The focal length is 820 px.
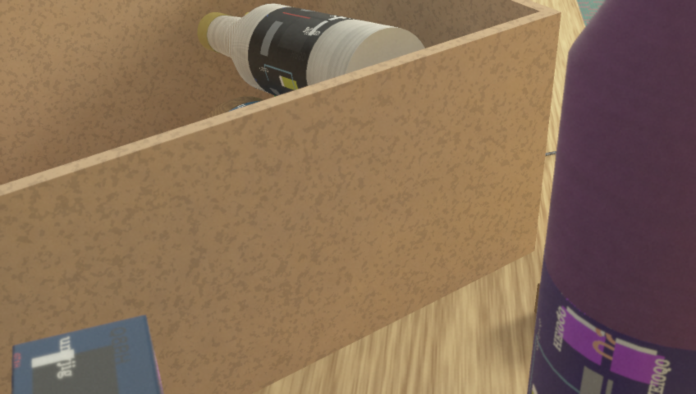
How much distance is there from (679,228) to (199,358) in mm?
264

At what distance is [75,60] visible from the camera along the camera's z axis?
61.8 cm

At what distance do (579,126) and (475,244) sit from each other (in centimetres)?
27.0

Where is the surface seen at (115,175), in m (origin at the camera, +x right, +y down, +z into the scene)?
(-0.099, -0.009, 0.347)

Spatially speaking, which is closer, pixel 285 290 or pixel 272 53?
pixel 285 290

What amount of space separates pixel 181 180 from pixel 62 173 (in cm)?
5.4

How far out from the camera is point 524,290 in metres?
0.524

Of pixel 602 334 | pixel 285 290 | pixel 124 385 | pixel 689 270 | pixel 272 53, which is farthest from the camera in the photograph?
pixel 272 53

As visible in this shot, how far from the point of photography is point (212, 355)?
426 mm

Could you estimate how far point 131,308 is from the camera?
38.3 cm

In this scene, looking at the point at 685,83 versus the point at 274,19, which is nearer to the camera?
the point at 685,83

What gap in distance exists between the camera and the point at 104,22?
618 millimetres

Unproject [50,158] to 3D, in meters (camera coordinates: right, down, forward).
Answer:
(-0.234, -0.031, 0.641)

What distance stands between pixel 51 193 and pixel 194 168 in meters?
0.064

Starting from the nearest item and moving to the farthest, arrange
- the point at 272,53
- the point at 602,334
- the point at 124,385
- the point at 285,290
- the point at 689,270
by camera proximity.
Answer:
the point at 124,385 < the point at 689,270 < the point at 602,334 < the point at 285,290 < the point at 272,53

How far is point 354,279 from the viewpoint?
0.464 metres

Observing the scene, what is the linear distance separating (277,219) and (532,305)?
190 mm

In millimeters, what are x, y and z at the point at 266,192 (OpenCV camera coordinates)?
(-40, -2, 399)

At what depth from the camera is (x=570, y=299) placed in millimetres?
279

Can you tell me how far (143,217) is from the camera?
36.4 cm

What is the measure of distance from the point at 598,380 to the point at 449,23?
31.3cm

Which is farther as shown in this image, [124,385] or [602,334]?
[602,334]

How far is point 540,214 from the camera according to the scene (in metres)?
0.593
